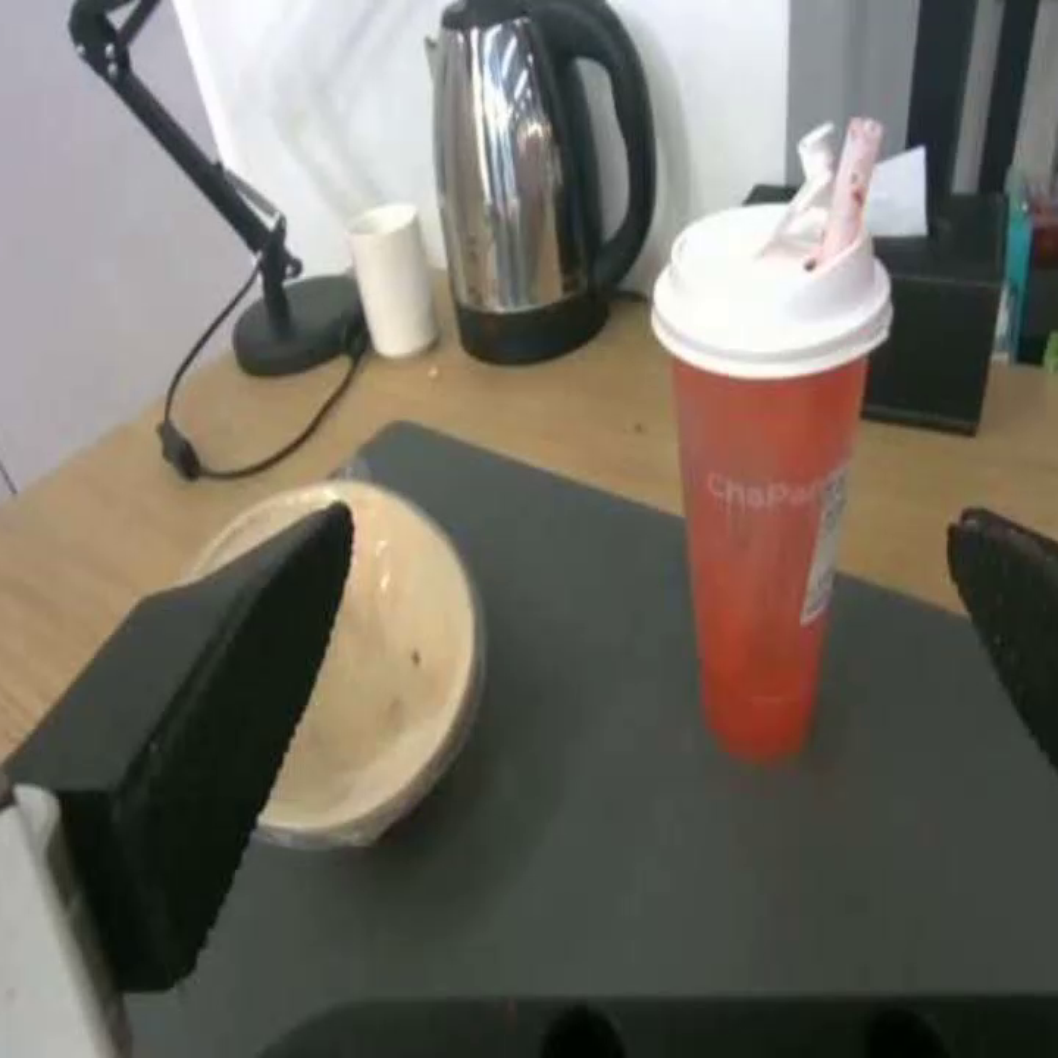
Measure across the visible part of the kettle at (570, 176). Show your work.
Actual size ≈ 19.2 cm
Opposite edges: (436, 184), (654, 172)
Size in pixels = √((654 - 436)² + (184 - 172)²) = 218 px
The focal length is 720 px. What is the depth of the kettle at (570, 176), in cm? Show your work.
Depth = focal length · actual size / size in pixels = 720 · 19.2 / 218 = 63.4 cm
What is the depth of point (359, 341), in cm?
72.7
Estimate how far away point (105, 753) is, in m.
0.07
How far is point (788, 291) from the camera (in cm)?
24.2
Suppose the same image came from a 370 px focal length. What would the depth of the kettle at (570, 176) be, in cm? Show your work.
Depth = focal length · actual size / size in pixels = 370 · 19.2 / 218 = 32.6 cm
